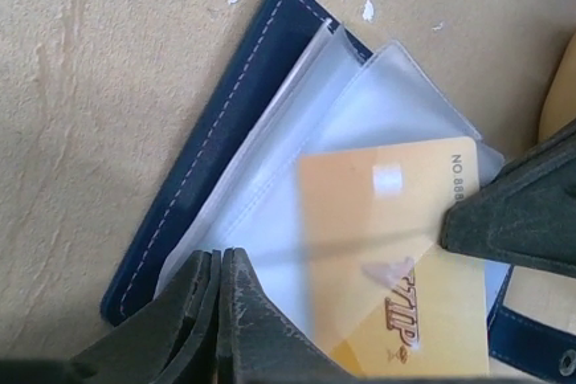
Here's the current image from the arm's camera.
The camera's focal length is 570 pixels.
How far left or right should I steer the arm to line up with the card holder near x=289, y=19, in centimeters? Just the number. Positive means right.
+1.9
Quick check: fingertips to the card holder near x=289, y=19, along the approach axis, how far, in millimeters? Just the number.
59
